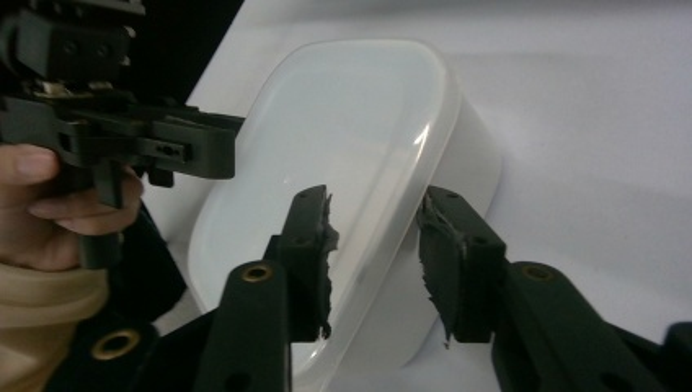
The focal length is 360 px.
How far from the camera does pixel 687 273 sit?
0.105 metres

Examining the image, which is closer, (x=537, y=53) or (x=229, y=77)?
(x=537, y=53)

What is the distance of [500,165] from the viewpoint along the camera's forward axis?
0.152m

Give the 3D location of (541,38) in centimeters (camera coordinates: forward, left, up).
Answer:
(16.3, -9.0, 7.3)

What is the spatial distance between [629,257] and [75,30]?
27.1cm

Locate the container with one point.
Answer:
(343, 147)

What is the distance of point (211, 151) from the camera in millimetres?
159

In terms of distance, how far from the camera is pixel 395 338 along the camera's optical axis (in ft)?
0.443

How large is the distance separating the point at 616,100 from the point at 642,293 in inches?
2.81

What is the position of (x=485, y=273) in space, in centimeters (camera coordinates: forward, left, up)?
(7.2, -2.8, -1.6)

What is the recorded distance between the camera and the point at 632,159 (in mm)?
124

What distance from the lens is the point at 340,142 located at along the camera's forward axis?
0.416 ft

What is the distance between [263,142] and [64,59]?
0.127 m

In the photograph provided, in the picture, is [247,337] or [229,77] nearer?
[247,337]

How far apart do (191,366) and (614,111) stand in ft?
0.521

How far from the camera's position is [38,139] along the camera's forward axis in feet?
0.514

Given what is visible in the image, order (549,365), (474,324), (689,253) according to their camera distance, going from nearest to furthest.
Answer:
(549,365) < (474,324) < (689,253)

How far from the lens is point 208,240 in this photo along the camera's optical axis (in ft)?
0.542
